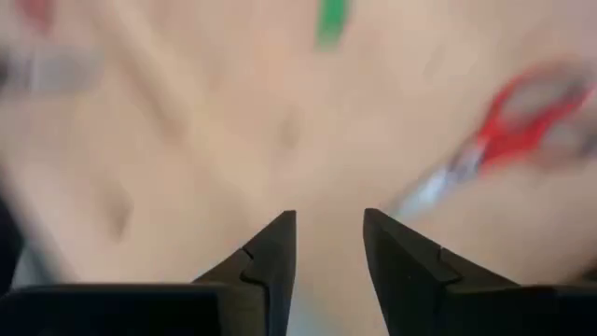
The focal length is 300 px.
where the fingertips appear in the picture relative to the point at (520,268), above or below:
above
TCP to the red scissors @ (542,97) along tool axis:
0.138m
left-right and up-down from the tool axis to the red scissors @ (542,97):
0.175m right, then 0.027m up
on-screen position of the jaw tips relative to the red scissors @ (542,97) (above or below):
below
